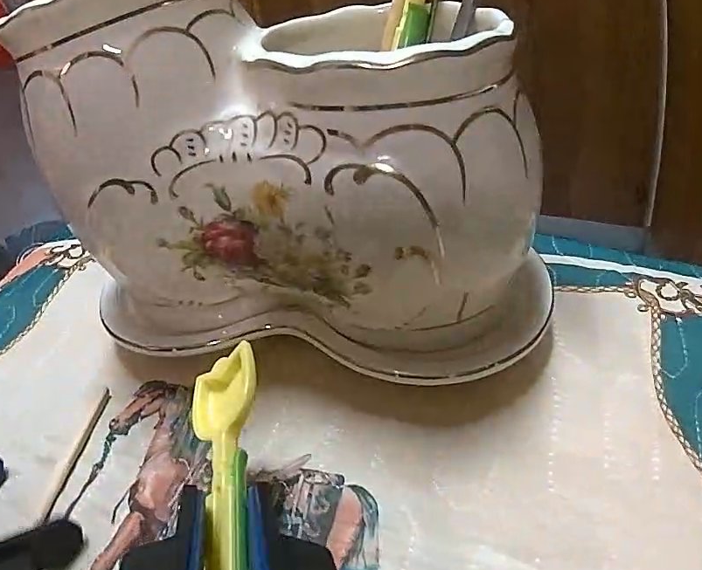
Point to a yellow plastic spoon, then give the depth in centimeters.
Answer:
(225,465), 12.7 centimeters

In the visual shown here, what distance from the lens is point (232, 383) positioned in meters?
0.144

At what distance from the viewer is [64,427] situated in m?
0.191

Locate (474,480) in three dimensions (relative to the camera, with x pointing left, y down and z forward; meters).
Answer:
(-0.041, 0.059, 0.158)

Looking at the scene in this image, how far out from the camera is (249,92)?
14.8 cm

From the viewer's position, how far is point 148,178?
0.490ft

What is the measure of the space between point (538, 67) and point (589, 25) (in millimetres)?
137

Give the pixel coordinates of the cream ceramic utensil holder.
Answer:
(281,194)

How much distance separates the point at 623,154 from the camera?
0.954 meters

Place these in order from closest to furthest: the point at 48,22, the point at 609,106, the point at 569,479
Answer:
the point at 48,22 → the point at 569,479 → the point at 609,106

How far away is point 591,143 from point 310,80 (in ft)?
3.278

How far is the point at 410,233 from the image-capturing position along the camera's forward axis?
14.0 centimetres

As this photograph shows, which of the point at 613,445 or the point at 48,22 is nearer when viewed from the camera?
the point at 48,22

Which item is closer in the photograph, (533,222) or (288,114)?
(288,114)

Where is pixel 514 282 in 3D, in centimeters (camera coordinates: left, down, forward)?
(-6.1, -0.3, 19.4)

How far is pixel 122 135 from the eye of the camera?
143 millimetres

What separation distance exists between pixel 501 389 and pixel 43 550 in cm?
16.4

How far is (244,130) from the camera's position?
0.487 ft

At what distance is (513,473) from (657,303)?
113 mm
